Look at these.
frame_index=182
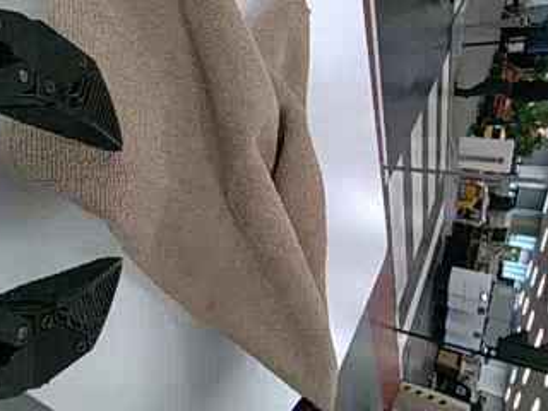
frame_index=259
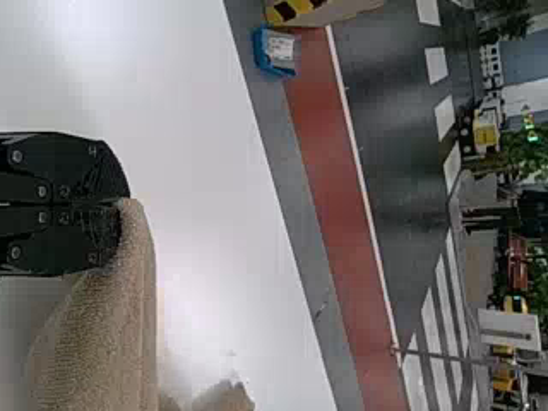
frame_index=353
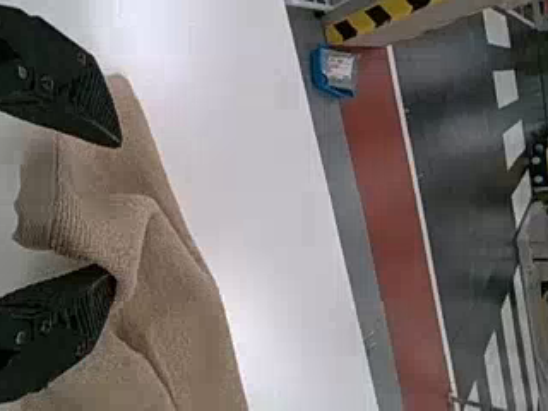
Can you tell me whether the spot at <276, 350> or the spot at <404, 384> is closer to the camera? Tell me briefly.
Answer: The spot at <276, 350> is nearer.
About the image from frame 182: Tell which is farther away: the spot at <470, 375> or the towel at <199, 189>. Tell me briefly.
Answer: I'd go with the spot at <470, 375>.
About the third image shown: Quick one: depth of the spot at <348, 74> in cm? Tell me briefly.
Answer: Estimated at 196.9 cm.
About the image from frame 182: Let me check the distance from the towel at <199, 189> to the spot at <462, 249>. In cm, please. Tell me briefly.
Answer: Best guess: 922.1 cm.
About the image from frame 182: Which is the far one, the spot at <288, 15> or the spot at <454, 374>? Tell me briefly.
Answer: Looks like the spot at <454, 374>.
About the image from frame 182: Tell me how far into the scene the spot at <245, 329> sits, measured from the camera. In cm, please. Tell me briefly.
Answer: Its depth is about 33.3 cm.
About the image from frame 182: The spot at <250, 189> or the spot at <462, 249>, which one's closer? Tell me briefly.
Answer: Closer: the spot at <250, 189>
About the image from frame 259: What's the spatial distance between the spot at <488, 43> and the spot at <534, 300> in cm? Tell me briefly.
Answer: Roughly 845.4 cm in a straight line.
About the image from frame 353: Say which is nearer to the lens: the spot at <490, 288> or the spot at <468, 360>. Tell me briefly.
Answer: the spot at <468, 360>
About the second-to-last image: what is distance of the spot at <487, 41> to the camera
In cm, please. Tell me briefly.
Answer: It's roughly 1253.9 cm from the lens.
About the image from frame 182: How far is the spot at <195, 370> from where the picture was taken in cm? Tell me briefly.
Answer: The camera is 36.7 cm from the spot at <195, 370>.
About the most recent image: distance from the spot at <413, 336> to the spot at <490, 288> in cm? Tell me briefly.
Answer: 229.1 cm or so.
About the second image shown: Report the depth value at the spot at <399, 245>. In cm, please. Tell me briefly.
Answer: 391.9 cm from the camera.
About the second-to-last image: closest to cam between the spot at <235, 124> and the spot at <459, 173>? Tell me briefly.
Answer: The spot at <235, 124>, by the look of it.
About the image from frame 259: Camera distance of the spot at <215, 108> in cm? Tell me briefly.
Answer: Its depth is about 49.6 cm.
